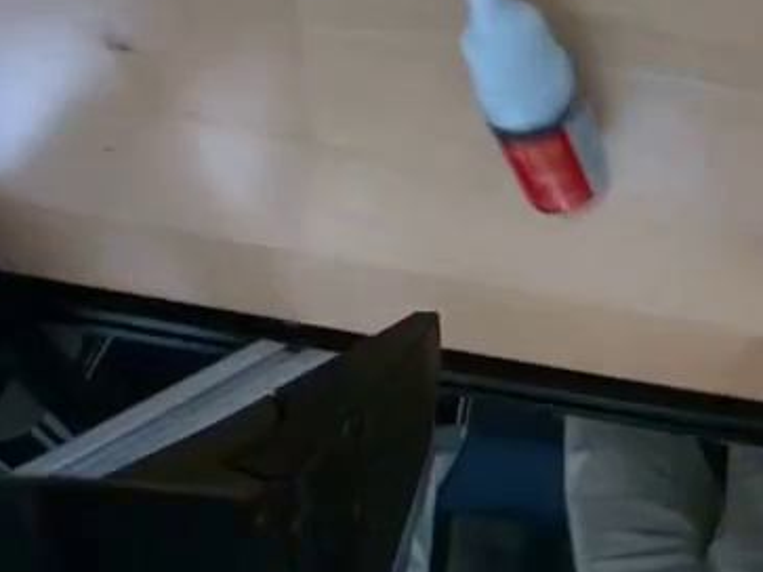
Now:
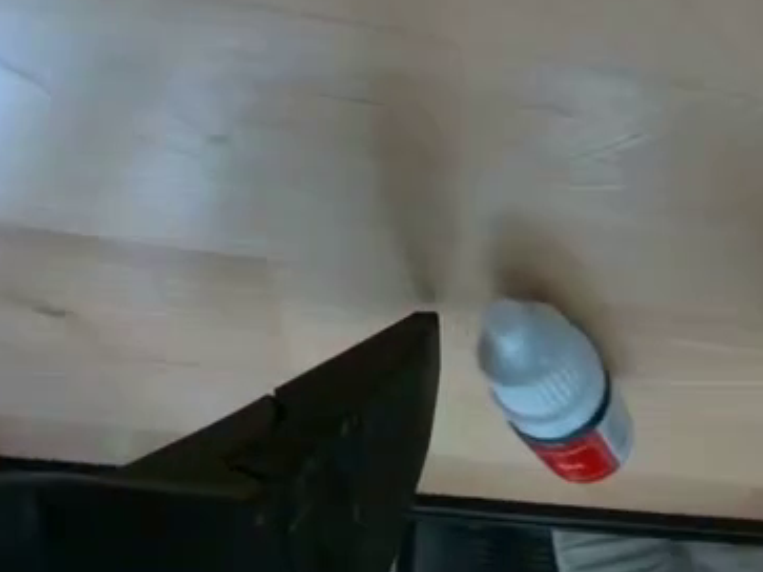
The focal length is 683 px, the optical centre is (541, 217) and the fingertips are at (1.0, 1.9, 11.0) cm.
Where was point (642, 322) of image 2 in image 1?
[625, 43]
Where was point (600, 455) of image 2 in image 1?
[571, 168]
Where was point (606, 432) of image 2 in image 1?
[578, 141]
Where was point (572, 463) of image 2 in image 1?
[543, 175]
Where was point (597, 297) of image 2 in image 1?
[580, 1]
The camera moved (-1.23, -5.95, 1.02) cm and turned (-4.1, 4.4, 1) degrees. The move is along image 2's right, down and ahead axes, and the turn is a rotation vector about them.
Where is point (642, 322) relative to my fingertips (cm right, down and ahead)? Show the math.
Match in image 1: (625, 43)
Lens distortion: small
With the camera's turn undone = (625, 43) rotated by (4.1, -4.4, -1) degrees = (570, -10)
Parallax in y = -10 - 322 = -332 px
Pixels from centre = -10 - 217 = -227 px
Depth = (focal length · move down - pixels from centre · move ahead) / parallax = (683 · (-5.95) - (-227) · 1.02) / (-332) = (-4063.85 - (-231.54)) / (-332) = -3832.31 / (-332) = 11.5 cm
Right of the camera = (x - centre x) · depth / focal length = (642 - 541) · 11.5 / 683 = 1.7 cm
Down from the camera = (y - centre y) · depth / focal length = (322 - 217) · 11.5 / 683 = 1.8 cm
From the fingertips = (right, down, depth) - fingertips = (1.7, 1.8, 11.5) - (1.0, 1.9, 11.0) = (0.7, -0.1, 0.5) cm
Between the fingers? maybe
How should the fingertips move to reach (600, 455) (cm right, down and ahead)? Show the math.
Match in image 1: (571, 168)
Lens distortion: small
With the camera's turn undone = (571, 168) rotated by (4.1, -4.4, -1) degrees = (517, 118)
Parallax in y = 118 - 455 = -337 px
Pixels from centre = 118 - 217 = -99 px
Depth = (focal length · move down - pixels from centre · move ahead) / parallax = (683 · (-5.95) - (-99) · 1.02) / (-337) = (-4063.85 - (-100.98)) / (-337) = -3962.87 / (-337) = 11.8 cm
Right of the camera = (x - centre x) · depth / focal length = (600 - 541) · 11.8 / 683 = 1.0 cm
Down from the camera = (y - centre y) · depth / focal length = (455 - 217) · 11.8 / 683 = 4.1 cm
From the fingertips = (right, down, depth) - fingertips = (1.0, 4.1, 11.8) - (1.0, 1.9, 11.0) = (0.0, 2.2, 0.8) cm
Between the fingers? no
